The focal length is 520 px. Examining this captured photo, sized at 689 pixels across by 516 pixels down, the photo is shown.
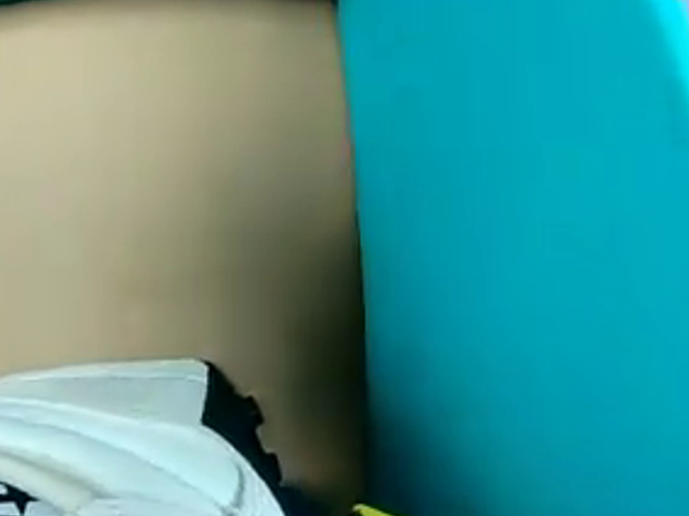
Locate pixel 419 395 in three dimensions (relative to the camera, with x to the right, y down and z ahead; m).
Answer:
(0.021, 0.035, 0.131)

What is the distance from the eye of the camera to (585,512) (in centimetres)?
6.9

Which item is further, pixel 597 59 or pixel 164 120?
pixel 164 120

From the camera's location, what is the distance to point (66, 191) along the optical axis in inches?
6.03

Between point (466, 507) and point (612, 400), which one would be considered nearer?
point (612, 400)

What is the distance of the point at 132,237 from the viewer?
0.515 ft

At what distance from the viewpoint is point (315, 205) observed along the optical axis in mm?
176

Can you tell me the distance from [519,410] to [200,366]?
99mm

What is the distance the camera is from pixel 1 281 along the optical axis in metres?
0.14

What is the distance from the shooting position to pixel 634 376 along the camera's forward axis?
0.209ft

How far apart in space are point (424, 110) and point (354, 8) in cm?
7.1

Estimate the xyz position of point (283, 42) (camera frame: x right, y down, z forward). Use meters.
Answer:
(-0.020, -0.083, 0.185)

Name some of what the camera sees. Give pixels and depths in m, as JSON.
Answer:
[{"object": "box wall", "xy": [507, 208], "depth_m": 0.096}]

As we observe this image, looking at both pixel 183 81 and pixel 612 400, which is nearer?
pixel 612 400

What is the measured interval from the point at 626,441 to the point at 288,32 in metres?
0.18

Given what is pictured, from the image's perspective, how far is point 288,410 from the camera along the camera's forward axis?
16.1 cm

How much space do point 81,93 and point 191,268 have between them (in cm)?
7.7

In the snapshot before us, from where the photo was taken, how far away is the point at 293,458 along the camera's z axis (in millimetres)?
158
